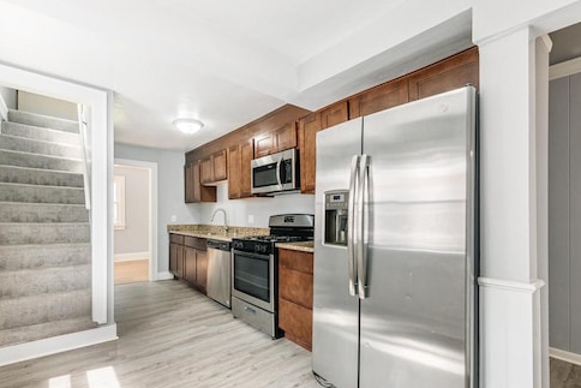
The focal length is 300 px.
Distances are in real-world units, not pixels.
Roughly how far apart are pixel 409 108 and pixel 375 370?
152cm

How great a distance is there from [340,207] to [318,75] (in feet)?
3.87

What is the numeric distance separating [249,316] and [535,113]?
283 centimetres

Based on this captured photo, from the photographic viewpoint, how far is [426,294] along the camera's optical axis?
1604mm

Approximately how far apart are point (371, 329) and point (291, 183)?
70.2 inches

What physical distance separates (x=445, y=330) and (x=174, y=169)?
5.09 meters

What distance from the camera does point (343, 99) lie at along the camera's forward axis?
2776 mm

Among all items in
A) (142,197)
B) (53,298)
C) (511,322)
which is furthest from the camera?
(142,197)

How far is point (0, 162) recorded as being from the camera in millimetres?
3423

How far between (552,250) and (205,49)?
330 cm

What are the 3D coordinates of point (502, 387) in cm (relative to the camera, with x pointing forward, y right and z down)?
(148, 99, 93)

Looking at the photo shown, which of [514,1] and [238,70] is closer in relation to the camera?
[514,1]

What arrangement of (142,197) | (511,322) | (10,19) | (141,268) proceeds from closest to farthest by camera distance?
(511,322)
(10,19)
(141,268)
(142,197)

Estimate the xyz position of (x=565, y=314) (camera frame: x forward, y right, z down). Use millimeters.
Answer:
(2734, 2296, 1029)

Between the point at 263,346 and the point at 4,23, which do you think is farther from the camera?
the point at 263,346

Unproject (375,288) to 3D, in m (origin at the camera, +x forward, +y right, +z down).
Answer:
(1.81, 0.49, 0.57)

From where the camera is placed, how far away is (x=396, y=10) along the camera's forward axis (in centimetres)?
207

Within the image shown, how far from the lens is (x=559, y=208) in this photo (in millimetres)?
2837

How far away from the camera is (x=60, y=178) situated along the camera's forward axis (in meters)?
3.64

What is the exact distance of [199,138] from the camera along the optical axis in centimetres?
470

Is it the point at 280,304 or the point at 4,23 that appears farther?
the point at 280,304

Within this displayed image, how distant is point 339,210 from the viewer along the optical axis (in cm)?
213

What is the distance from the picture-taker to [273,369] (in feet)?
7.50
